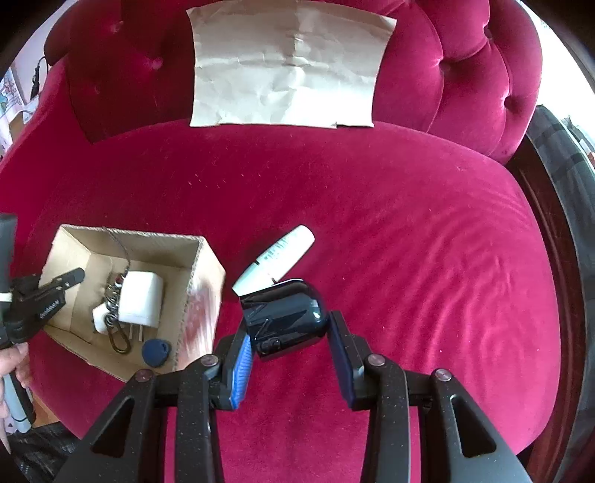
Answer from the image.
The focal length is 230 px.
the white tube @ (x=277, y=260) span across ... 2.7 cm.
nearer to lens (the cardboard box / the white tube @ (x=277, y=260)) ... The cardboard box.
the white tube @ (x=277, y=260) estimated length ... 8.7 cm.
